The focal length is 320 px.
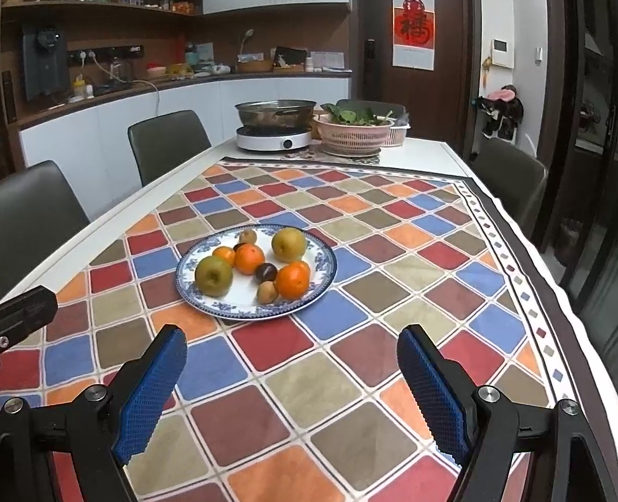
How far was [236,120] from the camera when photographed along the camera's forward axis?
80.45 inches

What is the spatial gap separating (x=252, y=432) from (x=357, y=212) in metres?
0.444

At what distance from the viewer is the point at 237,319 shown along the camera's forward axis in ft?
1.100

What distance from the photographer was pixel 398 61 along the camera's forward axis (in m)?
2.069

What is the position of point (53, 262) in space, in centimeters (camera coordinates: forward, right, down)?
(43.2, -45.0, 2.5)

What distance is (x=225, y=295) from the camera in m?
0.385

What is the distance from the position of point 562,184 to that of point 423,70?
52.48 inches

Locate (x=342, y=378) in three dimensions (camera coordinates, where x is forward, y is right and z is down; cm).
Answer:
(28.9, 3.3, 12.2)

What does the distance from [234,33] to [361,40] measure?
966 mm

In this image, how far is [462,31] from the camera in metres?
1.823

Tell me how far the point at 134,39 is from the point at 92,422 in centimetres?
222.5

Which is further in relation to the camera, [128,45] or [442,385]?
[128,45]

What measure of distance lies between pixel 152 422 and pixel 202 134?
4.081 ft

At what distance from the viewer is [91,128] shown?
97.0 cm

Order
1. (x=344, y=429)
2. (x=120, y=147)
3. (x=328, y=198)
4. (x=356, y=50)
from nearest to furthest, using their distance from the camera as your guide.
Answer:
(x=344, y=429)
(x=328, y=198)
(x=120, y=147)
(x=356, y=50)

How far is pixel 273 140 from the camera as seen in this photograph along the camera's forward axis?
900mm

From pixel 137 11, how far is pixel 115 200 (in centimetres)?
119.1

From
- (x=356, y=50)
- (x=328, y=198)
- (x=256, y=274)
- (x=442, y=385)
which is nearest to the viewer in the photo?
(x=442, y=385)

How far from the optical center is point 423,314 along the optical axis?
14.34 inches

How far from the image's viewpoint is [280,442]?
230 mm

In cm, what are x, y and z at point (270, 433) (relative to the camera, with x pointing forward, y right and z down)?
(23.7, -3.1, 15.4)

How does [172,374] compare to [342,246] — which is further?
[342,246]
